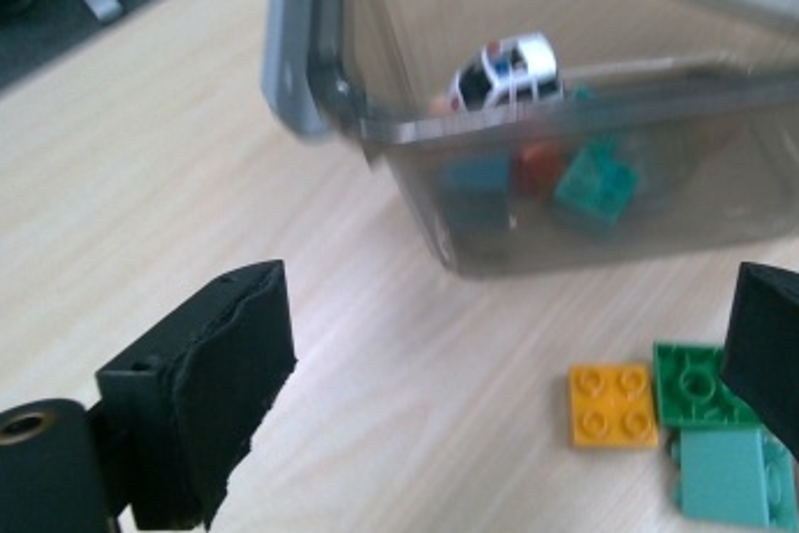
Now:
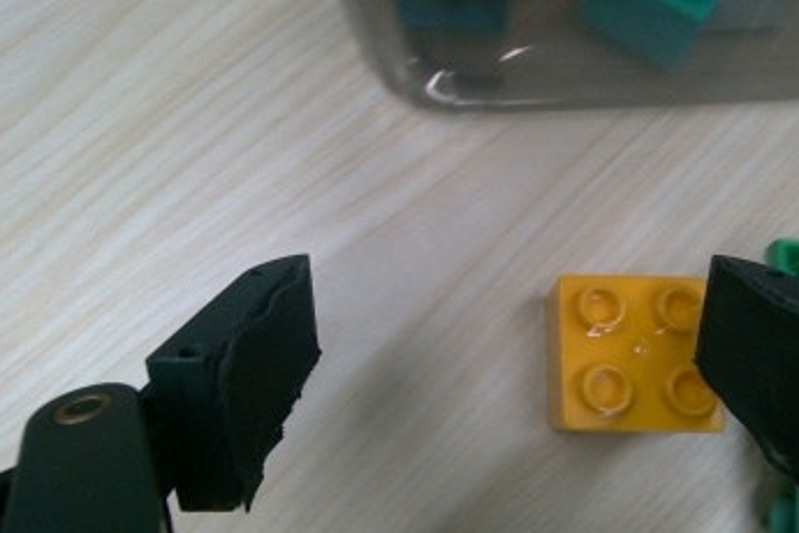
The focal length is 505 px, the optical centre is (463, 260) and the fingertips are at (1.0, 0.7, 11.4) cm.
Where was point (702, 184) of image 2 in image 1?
[628, 307]
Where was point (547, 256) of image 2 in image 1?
[543, 357]
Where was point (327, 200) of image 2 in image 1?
[415, 334]
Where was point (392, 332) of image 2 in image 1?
[459, 406]
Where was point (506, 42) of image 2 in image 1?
[508, 232]
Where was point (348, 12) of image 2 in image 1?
[415, 219]
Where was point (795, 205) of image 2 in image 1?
[683, 316]
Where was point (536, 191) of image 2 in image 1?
[534, 319]
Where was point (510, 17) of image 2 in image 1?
[510, 216]
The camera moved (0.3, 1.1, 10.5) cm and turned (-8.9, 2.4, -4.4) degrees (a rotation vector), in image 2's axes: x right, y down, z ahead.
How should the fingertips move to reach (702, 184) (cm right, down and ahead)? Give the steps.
Match in image 1: (628, 307)
Lens distortion: small
With the camera's turn undone = (628, 307) rotated by (8.9, -2.4, 4.4) degrees = (603, 240)
Disparity in x = 603 − 702 = -99 px
Pixels from centre = 603 − 463 = 140 px
Depth = (focal length × move right − pixels from centre × move ahead) / disparity = (505 × 0.3 − 140 × 10.5) / (-99) = (151.5 − 1470) / (-99) = -1318.5 / (-99) = 13.3 cm
Right of the camera = (x − centre x) × depth / focal length = (702 − 463) × 13.3 / 505 = 6.3 cm
Down from the camera = (y − centre y) × depth / focal length = (184 − 260) × 13.3 / 505 = -2.0 cm
From the fingertips = (right, down, depth) − fingertips = (6.3, -2.0, 13.3) − (1.0, 0.7, 11.4) = (5.3, -2.7, 1.9) cm
Between the fingers? no
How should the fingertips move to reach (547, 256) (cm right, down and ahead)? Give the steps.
Match in image 1: (543, 357)
Lens distortion: small
With the camera's turn undone = (543, 357) rotated by (8.9, -2.4, 4.4) degrees = (516, 282)
Disparity in x = 516 − 547 = -31 px
Pixels from centre = 516 − 463 = 53 px
Depth = (focal length × move right − pixels from centre × move ahead) / disparity = (505 × 0.3 − 53 × 10.5) / (-31) = (151.5 − 556.5) / (-31) = -405 / (-31) = 13.1 cm
Right of the camera = (x − centre x) × depth / focal length = (547 − 463) × 13.1 / 505 = 2.2 cm
Down from the camera = (y − centre y) × depth / focal length = (256 − 260) × 13.1 / 505 = -0.1 cm
From the fingertips = (right, down, depth) − fingertips = (2.2, -0.1, 13.1) − (1.0, 0.7, 11.4) = (1.2, -0.8, 1.7) cm
Between the fingers? no
